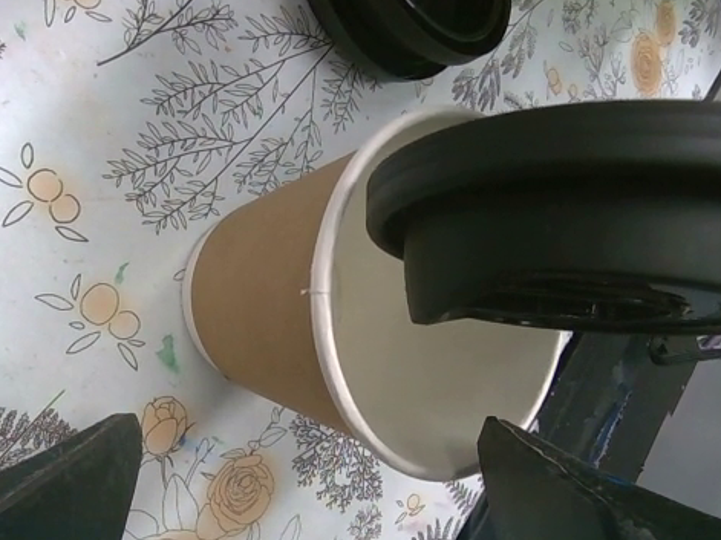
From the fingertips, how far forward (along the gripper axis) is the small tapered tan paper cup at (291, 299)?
About 0.010 m, forward only.
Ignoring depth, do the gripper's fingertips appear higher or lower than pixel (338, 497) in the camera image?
The gripper's fingertips are higher in the camera image.
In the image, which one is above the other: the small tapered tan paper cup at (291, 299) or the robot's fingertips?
In the image, the small tapered tan paper cup at (291, 299) is above the robot's fingertips.
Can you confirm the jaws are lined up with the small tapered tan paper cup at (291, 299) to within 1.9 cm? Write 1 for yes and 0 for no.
0
